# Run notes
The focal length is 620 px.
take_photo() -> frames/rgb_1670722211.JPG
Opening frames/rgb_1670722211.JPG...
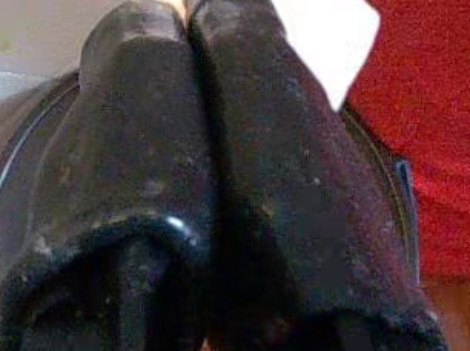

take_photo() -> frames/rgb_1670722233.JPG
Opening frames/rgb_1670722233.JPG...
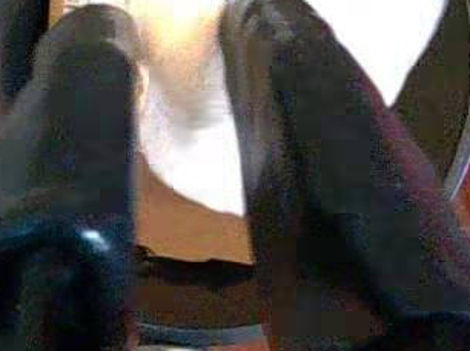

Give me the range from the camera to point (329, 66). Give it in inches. 2.8 in
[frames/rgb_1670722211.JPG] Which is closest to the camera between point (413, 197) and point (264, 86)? point (264, 86)
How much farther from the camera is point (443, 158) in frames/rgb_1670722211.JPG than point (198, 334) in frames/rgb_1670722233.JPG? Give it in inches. 3.6 in
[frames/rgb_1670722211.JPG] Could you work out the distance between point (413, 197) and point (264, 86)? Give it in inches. 17.7 in
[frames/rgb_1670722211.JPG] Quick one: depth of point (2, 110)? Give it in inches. 18.9 in
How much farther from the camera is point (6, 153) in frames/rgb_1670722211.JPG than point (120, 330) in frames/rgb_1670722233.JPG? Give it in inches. 14.5 in
